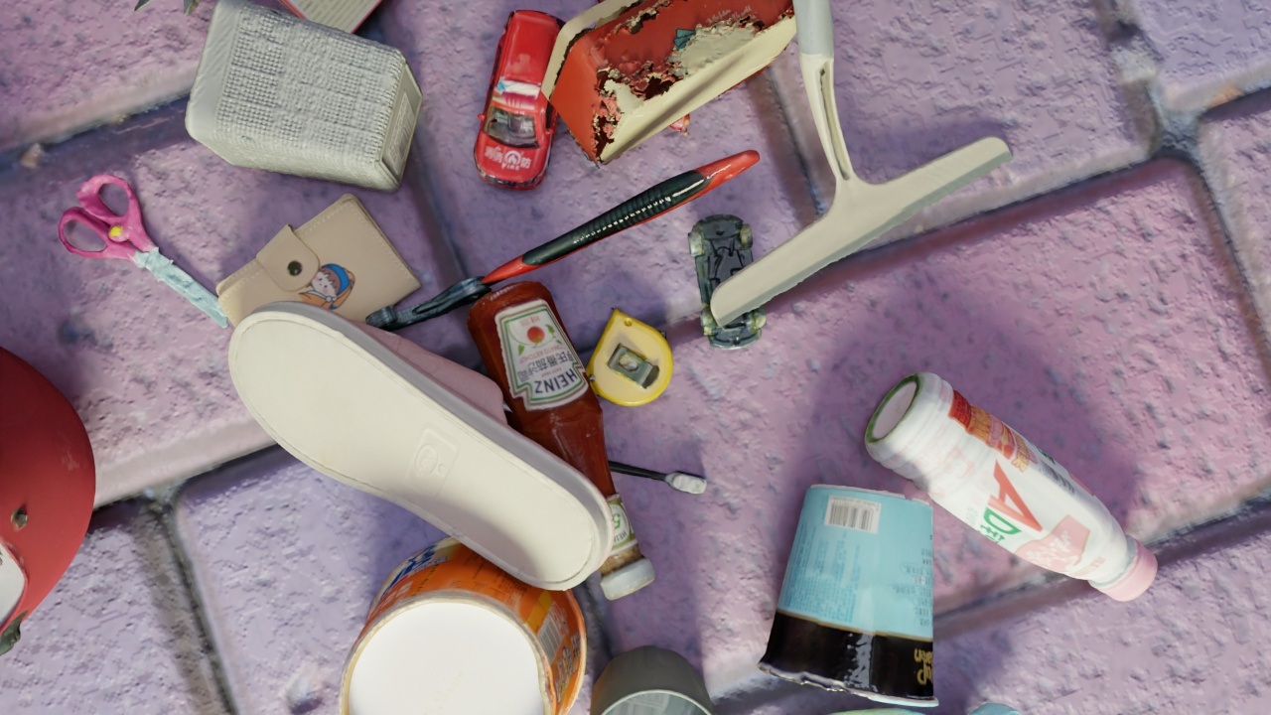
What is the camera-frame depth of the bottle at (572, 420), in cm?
57.8
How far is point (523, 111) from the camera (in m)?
0.59
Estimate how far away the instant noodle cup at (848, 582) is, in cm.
57.3
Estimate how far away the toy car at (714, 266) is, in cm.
60.9
